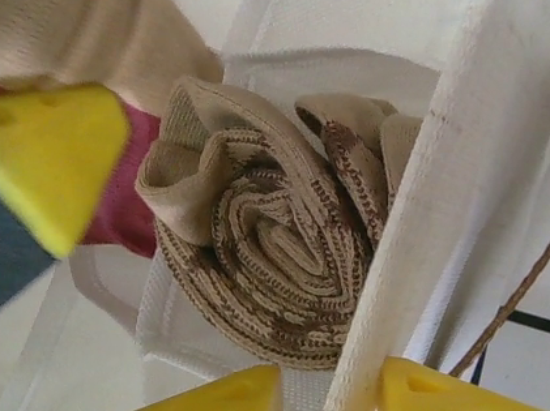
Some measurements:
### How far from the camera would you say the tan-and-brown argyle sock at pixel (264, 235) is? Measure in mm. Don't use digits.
One hundred nineteen millimetres

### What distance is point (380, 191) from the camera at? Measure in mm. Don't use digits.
One hundred millimetres

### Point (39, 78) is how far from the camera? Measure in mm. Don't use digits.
One hundred eighteen millimetres

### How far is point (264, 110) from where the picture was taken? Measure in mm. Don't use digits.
One hundred thirteen millimetres

